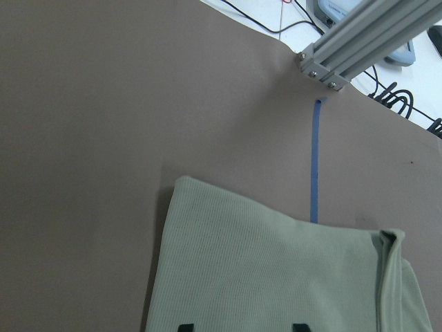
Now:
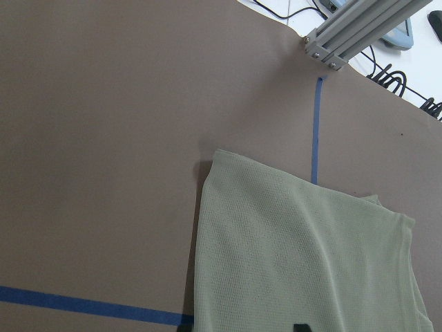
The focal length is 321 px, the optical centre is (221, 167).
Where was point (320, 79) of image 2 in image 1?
[319, 101]
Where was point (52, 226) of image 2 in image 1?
out of view
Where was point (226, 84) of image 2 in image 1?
[206, 110]
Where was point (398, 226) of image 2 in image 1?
[413, 273]
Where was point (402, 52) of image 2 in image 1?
[403, 69]
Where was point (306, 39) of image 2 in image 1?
[301, 55]
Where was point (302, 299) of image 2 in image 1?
out of view
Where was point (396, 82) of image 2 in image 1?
[401, 102]
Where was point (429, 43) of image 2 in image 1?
[431, 59]
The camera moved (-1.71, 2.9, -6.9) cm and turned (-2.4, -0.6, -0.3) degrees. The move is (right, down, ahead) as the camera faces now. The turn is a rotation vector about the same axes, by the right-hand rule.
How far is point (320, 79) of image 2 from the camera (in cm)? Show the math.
Same point in image 1: (319, 101)
Lens distortion: small
Corrected for the turn = (319, 101) rotated by (2.4, 0.6, 0.3) degrees = (324, 87)
Shift in y = 87 − 79 = 8 px, too small to triangulate
Estimated depth ≈ 47.5 cm
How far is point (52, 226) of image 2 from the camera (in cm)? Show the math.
Same point in image 1: out of view, so can't triangulate
Estimated depth ≈ 25.7 cm
